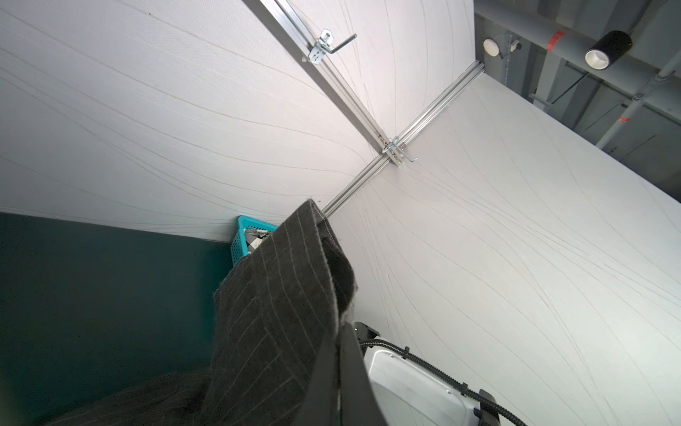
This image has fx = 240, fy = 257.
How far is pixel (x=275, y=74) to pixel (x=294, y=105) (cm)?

7.9 centimeters

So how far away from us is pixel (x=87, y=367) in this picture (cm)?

37.3 centimeters

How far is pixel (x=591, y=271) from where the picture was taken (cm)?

55.8 centimeters

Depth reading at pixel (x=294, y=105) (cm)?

53.5 centimeters

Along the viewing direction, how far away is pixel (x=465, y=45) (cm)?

65.4 centimeters

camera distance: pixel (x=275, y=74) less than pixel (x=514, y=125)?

yes

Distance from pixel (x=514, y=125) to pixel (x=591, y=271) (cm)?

39.3 centimeters

